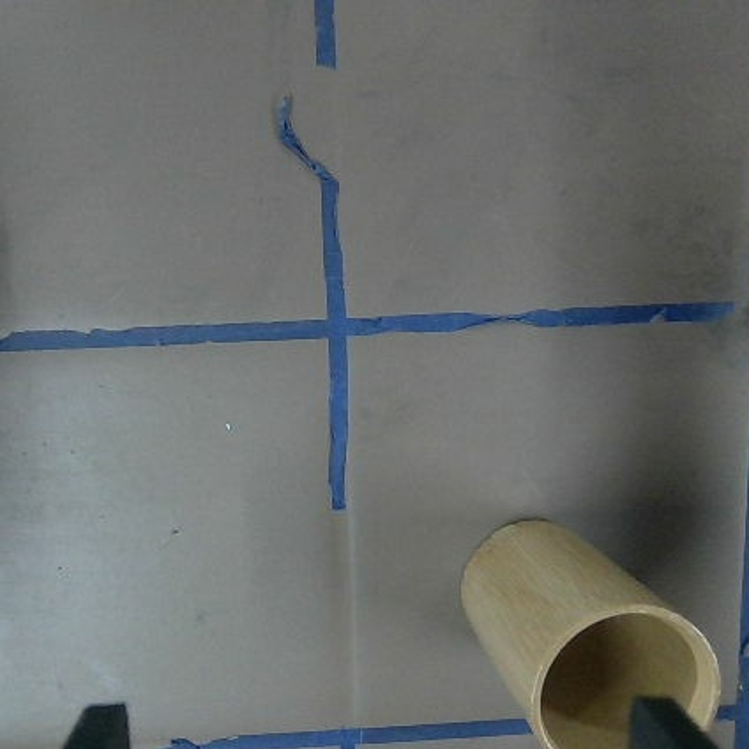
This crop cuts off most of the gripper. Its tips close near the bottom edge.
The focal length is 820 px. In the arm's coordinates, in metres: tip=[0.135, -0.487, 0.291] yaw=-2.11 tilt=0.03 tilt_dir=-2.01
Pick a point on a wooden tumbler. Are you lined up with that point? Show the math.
Wooden tumbler: pixel (555, 631)
Where the gripper would land: (320, 481)
Gap right in the image ≈ 0.094 m
Gap up in the image ≈ -0.048 m
Image right, in the arm's axes = (cos(yaw), sin(yaw)) = (cos(-2.11), sin(-2.11)) = (-0.513, -0.858)
Image up, in the arm's axes = (-sin(yaw), cos(yaw)) = (0.858, -0.513)
Move = gap right × image right + gap up × image up = 0.094 × (-0.513, -0.858) + (-0.048) × (0.858, -0.513) = (-0.089, -0.056) m
New position = tip + move = (0.135, -0.487) + (-0.089, -0.056) = (0.046, -0.543) m
Distance to move = √((-0.089)² + (-0.056)²) = 0.105 m
Lined up (within 0.02 m)? 0.105 ≥ 0.02, so no
